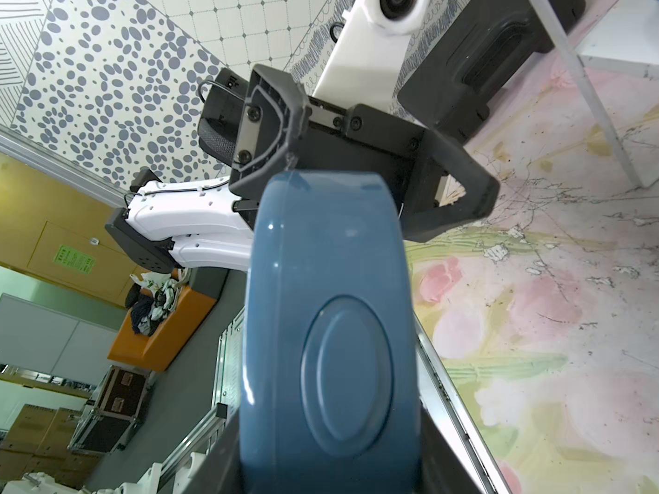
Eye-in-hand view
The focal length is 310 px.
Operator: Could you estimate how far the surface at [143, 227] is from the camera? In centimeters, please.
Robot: 38.2 centimeters
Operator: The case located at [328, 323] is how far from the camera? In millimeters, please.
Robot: 75 millimeters
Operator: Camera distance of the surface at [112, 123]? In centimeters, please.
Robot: 57.2 centimeters
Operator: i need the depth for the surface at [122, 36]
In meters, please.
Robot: 0.506 meters
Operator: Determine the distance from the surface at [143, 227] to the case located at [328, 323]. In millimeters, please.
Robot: 385 millimeters
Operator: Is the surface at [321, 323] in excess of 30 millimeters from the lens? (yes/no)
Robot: yes
